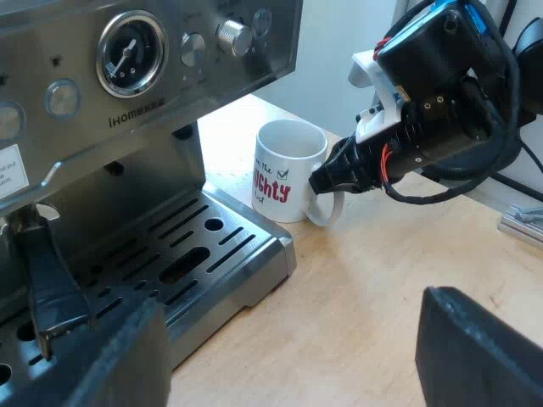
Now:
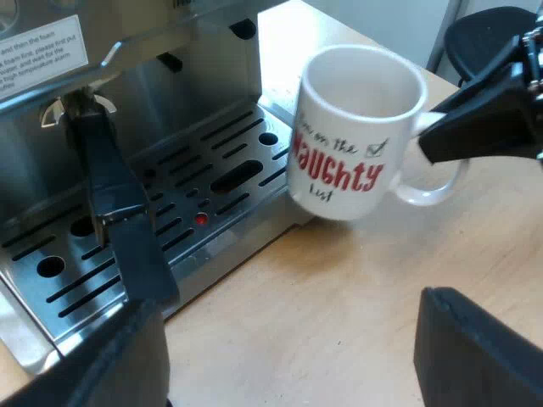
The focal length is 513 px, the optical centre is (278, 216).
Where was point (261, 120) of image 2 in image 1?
[206, 207]
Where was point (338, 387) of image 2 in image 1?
out of view
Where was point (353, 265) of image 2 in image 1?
[304, 342]
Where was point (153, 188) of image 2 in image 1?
[100, 283]
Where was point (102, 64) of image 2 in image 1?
[42, 184]
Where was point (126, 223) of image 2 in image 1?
[69, 336]
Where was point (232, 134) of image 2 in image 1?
[178, 223]
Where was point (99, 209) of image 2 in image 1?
[42, 324]
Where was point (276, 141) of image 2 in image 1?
[221, 226]
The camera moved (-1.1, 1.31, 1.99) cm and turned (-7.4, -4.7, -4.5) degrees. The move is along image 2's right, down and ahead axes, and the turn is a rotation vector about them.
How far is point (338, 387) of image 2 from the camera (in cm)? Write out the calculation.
Same point in image 1: out of view, so can't triangulate
Depth ~ 39.3 cm
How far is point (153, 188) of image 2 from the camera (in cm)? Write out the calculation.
Same point in image 1: (100, 283)
Lens distortion: small
Without the rotation = (100, 283) rotated by (7.4, 4.7, 4.5) degrees = (145, 204)
Parallax in y = 204 - 188 = 16 px
Pixels from centre = 204 - 216 = -12 px
Depth = (focal length * move down - pixels from centre * move ahead) / parallax = (513 * 1.31 - (-12) * 1.99) / 16 = (672.03 - (-23.88)) / 16 = 695.91 / 16 = 43.5 cm
